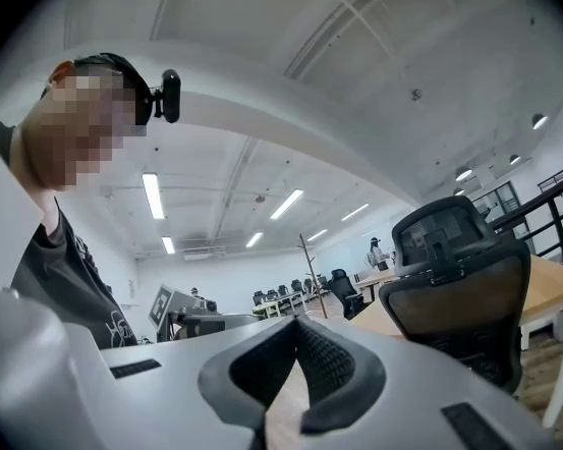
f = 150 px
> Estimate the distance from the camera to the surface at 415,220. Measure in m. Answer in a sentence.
The depth of the surface at 415,220 is 0.37m.
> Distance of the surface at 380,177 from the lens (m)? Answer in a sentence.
The camera sees the surface at 380,177 at a depth of 1.96m.
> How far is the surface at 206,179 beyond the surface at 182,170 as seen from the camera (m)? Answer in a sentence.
The range offset of the surface at 206,179 beyond the surface at 182,170 is 0.39m.
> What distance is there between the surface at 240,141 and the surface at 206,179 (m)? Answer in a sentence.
The distance of the surface at 240,141 from the surface at 206,179 is about 1.10m.
